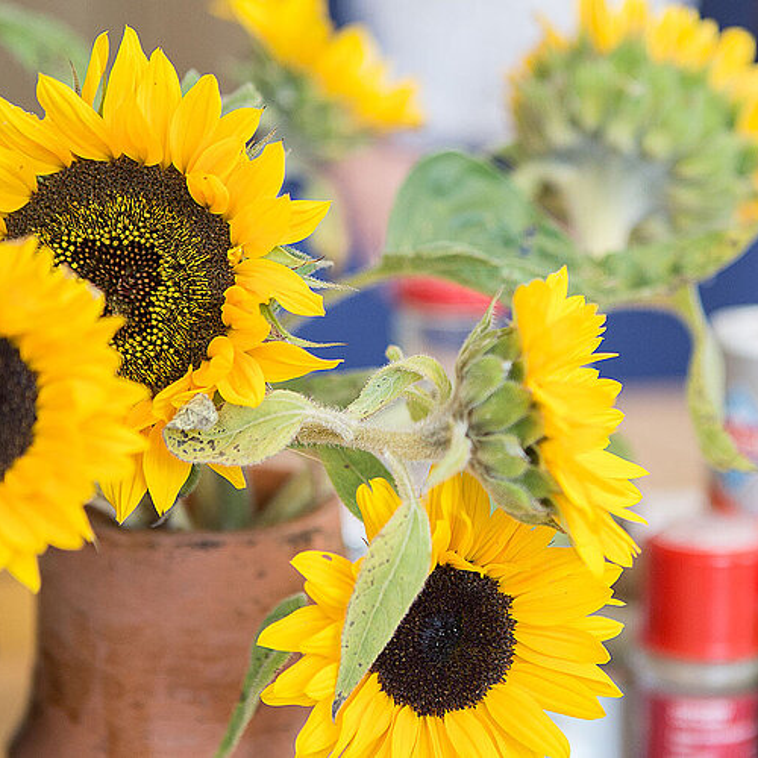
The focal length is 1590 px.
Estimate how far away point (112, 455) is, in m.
0.387
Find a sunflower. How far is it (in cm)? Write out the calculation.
Pixel: (141, 234)
Edge pixels: (37, 88), (264, 393)
Apparent size = √((264 − 37)² + (393 − 88)²) = 380 px
True size ≈ 10.1 cm
Depth = focal length × true size ÷ apparent size = 1590 × 10.1 ÷ 380 = 42.3 cm
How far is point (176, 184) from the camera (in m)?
0.428
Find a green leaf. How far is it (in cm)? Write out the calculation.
Pixel: (529, 243)
Edge pixels: (393, 216), (732, 261)
Apparent size = √((732 − 393)² + (261 − 216)²) = 342 px
True size ≈ 11.5 cm
Depth = focal length × true size ÷ apparent size = 1590 × 11.5 ÷ 342 = 53.5 cm
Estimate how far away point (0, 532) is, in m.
0.381
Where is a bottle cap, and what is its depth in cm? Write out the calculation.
Pixel: (710, 590)
Edge pixels: (699, 661), (720, 514)
Apparent size = √((720 − 699)² + (661 − 514)²) = 148 px
True size ≈ 6.2 cm
Depth = focal length × true size ÷ apparent size = 1590 × 6.2 ÷ 148 = 66.6 cm
